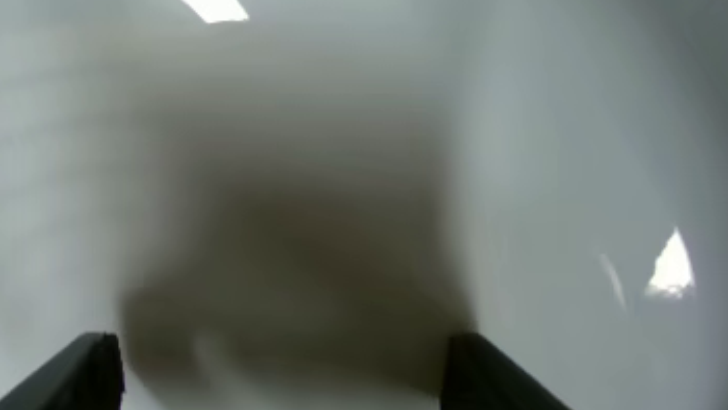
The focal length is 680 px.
Input: Compute the distance along the gripper's forward axis from the finger tips to the white plate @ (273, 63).
Output: 0.3 in
Input: To line the tool tip up with the white plate, do you move up or down in the image?
Output: up
